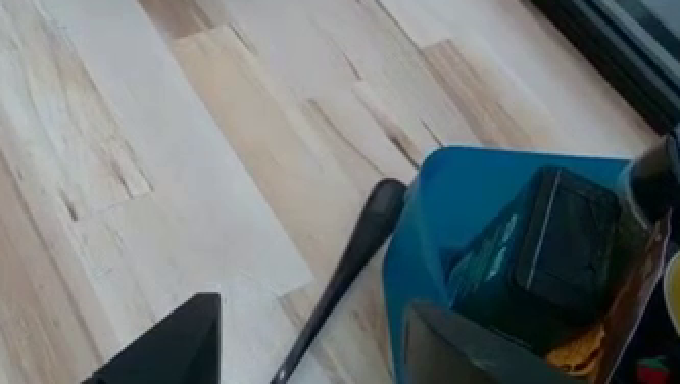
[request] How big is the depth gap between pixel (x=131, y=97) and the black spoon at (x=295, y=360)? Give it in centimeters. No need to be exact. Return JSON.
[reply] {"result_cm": 5}
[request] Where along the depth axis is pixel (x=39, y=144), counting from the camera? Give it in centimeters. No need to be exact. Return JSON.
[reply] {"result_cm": 29}
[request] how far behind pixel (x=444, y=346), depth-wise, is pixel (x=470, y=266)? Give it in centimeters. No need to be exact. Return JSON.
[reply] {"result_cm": 18}
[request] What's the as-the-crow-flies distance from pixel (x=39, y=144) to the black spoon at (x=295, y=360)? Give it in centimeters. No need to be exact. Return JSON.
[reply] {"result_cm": 15}
